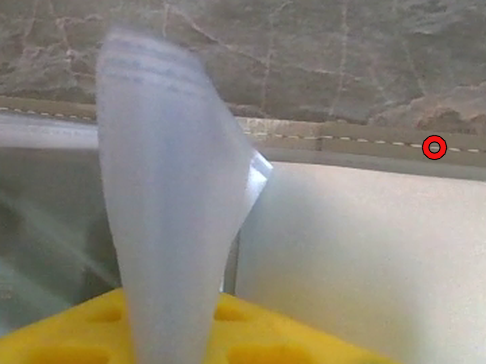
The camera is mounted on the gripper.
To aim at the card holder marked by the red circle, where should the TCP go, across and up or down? Right by 5.0 centimetres, then up by 2.4 centimetres
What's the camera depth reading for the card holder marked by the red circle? 9.9 centimetres
